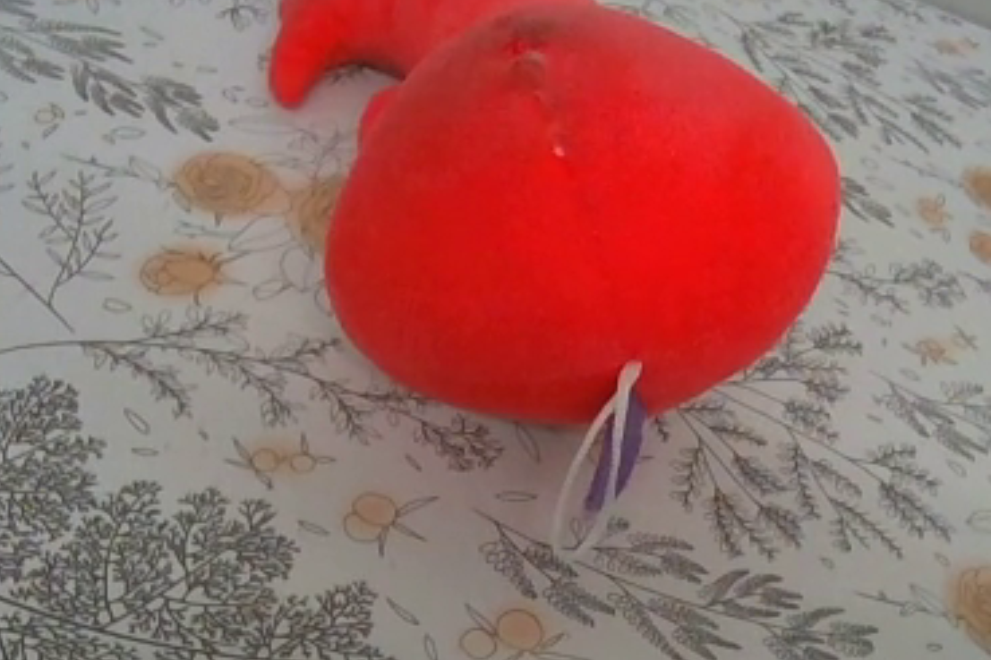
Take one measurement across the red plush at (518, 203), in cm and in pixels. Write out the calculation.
True size ≈ 10.2 cm
Opposite edges: (422, 394), (616, 11)
Apparent size = √((616 − 422)² + (394 − 11)²) = 429 px
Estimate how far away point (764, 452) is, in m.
0.31
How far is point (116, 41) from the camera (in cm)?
34.3
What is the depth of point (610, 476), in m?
0.24
